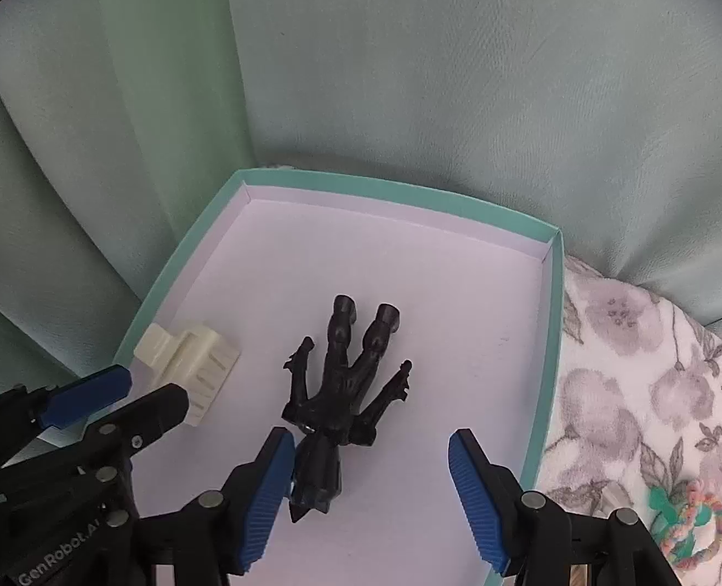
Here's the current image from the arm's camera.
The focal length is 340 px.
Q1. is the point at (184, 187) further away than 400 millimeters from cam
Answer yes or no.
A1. no

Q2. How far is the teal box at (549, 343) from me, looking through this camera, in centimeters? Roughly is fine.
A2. Maybe 15 centimeters.

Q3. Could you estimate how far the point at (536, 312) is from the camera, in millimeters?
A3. Roughly 180 millimeters.

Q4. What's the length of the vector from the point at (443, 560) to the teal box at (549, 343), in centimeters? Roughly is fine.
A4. ~12 centimeters

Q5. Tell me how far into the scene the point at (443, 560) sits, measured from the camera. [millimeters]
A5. Roughly 117 millimeters from the viewpoint.

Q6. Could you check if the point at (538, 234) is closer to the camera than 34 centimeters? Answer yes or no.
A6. yes

